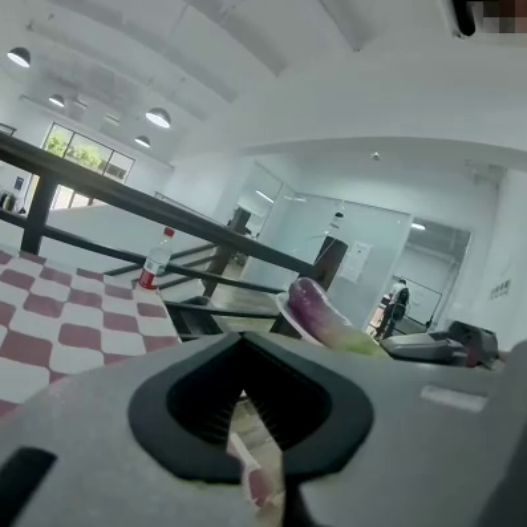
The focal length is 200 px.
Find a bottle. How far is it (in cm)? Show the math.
Position in the image: (158, 258)
Opposite edges: (144, 287), (172, 229)
Size in pixels = √((172 − 144)² + (287 − 229)²) = 64 px
Real size ≈ 20.3 cm
Depth = focal length × real size / size in pixels = 200 × 20.3 / 64 = 63.4 cm
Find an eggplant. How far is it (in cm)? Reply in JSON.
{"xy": [308, 303], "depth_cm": 20.4}
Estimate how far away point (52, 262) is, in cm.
49.7
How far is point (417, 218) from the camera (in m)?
2.722
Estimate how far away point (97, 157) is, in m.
5.433
